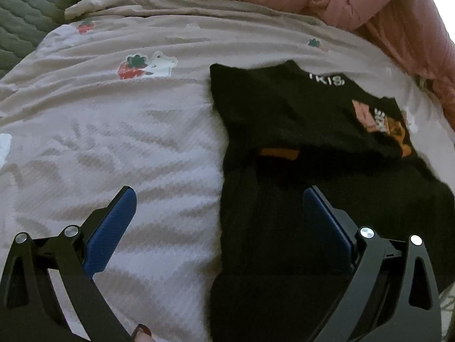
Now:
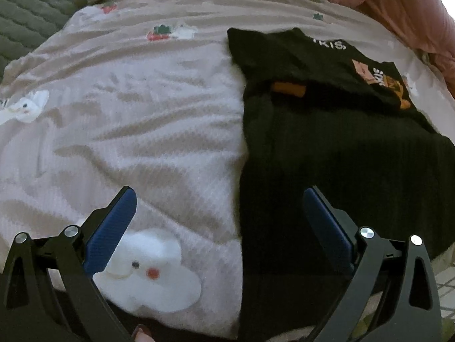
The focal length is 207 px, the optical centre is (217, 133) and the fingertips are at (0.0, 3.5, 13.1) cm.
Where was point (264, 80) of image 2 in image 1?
[248, 149]
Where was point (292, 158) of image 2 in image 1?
[274, 263]
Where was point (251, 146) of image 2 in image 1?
[225, 251]
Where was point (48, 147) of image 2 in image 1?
[10, 212]
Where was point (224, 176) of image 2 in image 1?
[192, 283]
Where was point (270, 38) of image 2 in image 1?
[259, 78]
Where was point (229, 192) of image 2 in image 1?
[198, 301]
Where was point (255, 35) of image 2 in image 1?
[242, 75]
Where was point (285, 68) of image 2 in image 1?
[275, 126]
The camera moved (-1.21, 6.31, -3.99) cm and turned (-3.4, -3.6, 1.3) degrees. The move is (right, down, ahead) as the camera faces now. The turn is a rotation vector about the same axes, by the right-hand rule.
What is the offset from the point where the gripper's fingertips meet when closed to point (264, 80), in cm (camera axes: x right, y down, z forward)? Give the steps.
Same point in image 1: (248, 149)
Lens distortion: small
With the camera's turn undone = (248, 149) rotated by (3.4, 3.6, -1.3) degrees = (262, 136)
Parallax in y = 136 - 80 = 56 px
Pixels from centre = 136 - 133 = 3 px
Depth = (focal length · move down - pixels from centre · move ahead) / parallax = (207 · 6.31 - 3 · (-3.99)) / 56 = (1306.17 - (-11.97)) / 56 = 1318.14 / 56 = 23.5 cm
Right of the camera ≈ 5.5 cm
Down from the camera ≈ -6.3 cm
Offset = (right, down, depth) - fingertips = (5.5, -6.3, 23.5) - (0.0, 3.5, 13.1) = (5.5, -9.8, 10.4) cm
Between the fingers? no
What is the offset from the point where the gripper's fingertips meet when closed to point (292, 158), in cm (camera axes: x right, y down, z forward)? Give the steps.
Same point in image 1: (274, 263)
Lens distortion: too large to triangulate
Estimated depth ≈ 15.6 cm
Right of the camera ≈ 5.9 cm
Down from the camera ≈ 2.0 cm
Offset = (right, down, depth) - fingertips = (5.9, 2.0, 15.6) - (0.0, 3.5, 13.1) = (5.9, -1.5, 2.5) cm
Between the fingers? no
